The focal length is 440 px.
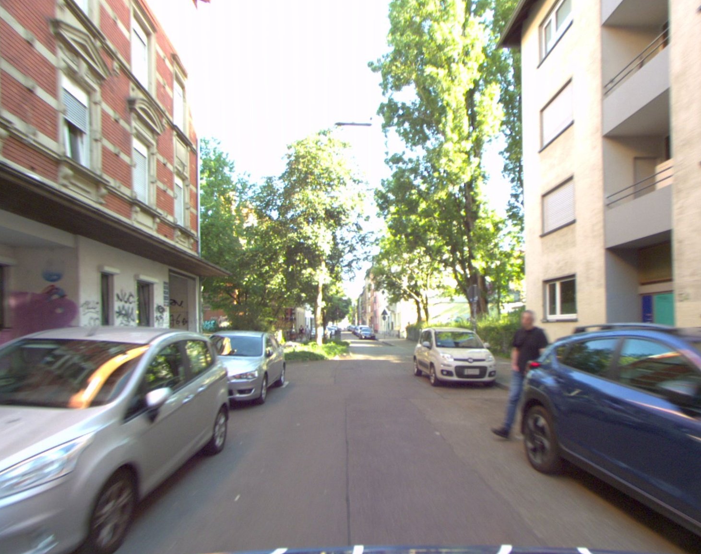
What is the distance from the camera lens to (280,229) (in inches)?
890

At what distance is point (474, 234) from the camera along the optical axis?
82.5 feet

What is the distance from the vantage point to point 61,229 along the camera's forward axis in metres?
8.19

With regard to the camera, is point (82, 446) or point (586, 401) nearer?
point (82, 446)

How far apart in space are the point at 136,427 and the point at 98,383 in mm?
1620

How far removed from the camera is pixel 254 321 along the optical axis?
92.8 feet

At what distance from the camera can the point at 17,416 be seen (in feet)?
10.6

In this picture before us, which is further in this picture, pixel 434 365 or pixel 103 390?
pixel 434 365

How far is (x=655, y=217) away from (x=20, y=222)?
39.3 feet

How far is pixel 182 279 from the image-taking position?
15701 mm

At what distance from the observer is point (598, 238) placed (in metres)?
11.1

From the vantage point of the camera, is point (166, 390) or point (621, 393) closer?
point (621, 393)

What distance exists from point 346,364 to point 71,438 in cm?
1574

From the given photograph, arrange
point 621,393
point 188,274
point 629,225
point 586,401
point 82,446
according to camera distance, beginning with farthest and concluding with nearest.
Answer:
1. point 188,274
2. point 629,225
3. point 586,401
4. point 621,393
5. point 82,446

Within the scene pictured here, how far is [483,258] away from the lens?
22303mm

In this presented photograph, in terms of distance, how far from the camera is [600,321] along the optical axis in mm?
10814

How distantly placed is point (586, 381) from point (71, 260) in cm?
965

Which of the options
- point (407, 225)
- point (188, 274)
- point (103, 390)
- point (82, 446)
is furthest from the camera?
point (407, 225)

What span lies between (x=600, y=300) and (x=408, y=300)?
3457cm

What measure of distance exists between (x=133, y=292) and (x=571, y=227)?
12.1m

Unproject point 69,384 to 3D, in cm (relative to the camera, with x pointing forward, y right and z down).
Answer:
(460, -298, 116)

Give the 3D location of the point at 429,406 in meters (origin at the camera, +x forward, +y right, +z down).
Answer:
(8.48, 1.59, 2.62)

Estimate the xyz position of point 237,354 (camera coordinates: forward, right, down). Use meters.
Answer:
(11.50, -2.99, 2.08)
